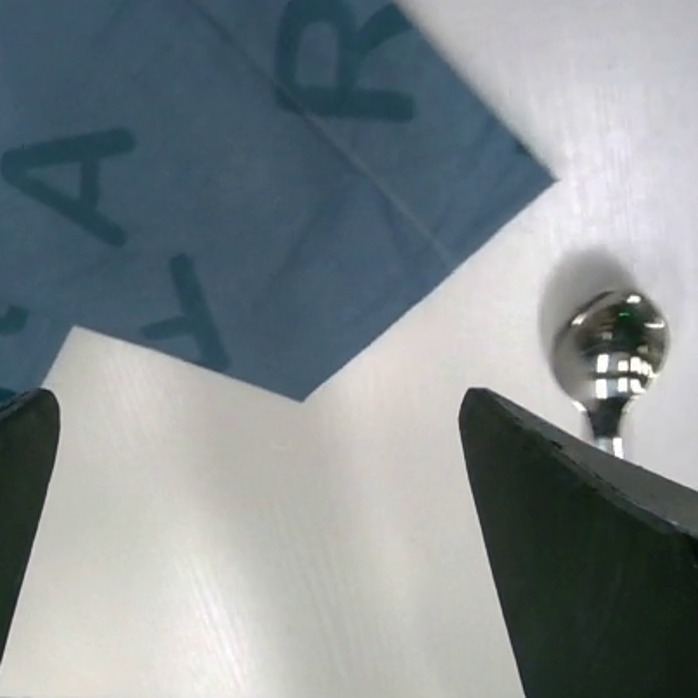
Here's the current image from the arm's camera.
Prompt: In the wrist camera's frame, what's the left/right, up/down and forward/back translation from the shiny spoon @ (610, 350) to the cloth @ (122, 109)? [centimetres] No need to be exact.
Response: Left 20 centimetres, then up 10 centimetres, then forward 2 centimetres

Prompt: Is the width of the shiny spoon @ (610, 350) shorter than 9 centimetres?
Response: Yes

